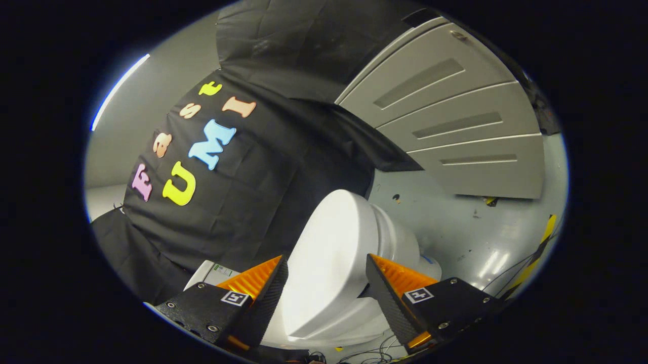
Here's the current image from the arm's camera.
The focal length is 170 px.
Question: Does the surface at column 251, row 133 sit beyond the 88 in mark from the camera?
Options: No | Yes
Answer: No

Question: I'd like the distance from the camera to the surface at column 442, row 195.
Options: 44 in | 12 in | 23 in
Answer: 23 in

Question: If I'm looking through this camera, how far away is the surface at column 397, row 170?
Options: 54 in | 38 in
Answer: 38 in

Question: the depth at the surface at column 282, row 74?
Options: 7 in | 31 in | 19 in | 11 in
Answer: 31 in

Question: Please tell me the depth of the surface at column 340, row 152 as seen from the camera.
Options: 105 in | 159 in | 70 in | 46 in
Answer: 46 in

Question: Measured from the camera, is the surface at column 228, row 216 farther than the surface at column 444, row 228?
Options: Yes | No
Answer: Yes

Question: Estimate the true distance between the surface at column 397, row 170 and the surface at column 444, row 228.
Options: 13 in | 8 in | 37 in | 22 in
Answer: 22 in

